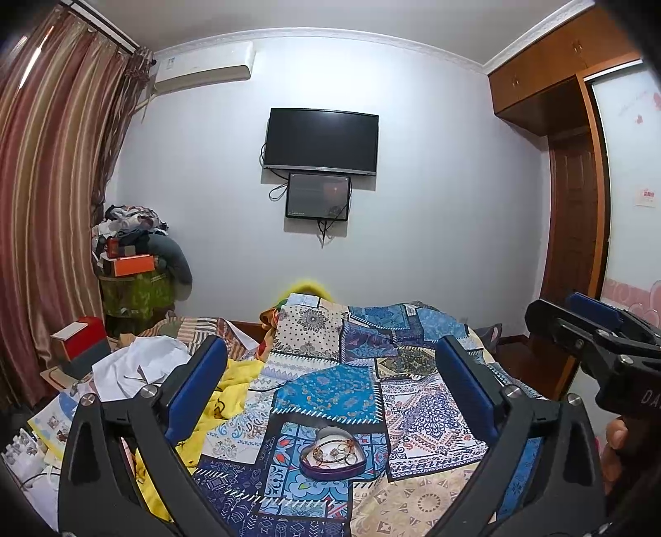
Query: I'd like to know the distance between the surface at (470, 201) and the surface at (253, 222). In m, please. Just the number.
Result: 1.58
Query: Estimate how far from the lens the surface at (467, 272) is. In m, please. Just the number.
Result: 1.76
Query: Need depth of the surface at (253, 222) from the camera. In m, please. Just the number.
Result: 1.62
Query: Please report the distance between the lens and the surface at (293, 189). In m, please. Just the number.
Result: 1.52
